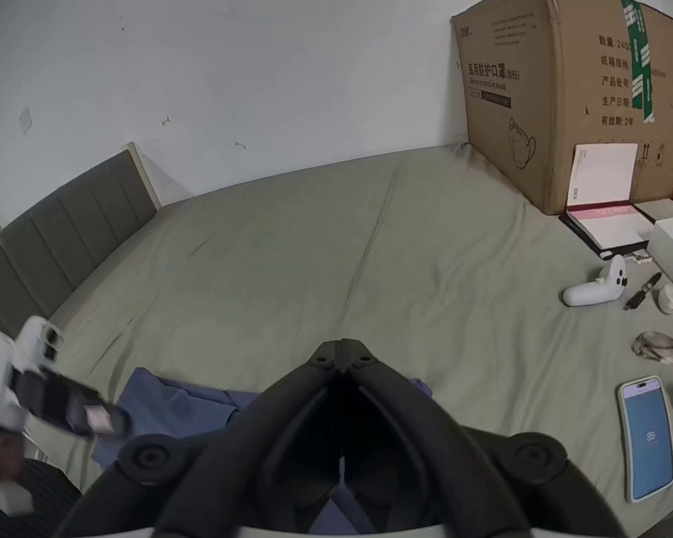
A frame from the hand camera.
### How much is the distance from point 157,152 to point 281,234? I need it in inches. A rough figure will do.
38 in.

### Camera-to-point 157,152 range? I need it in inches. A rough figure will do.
42 in.

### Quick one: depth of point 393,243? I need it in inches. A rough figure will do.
21 in.

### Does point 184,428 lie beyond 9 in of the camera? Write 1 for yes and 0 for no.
1

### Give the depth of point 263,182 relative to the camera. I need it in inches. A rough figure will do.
41 in.

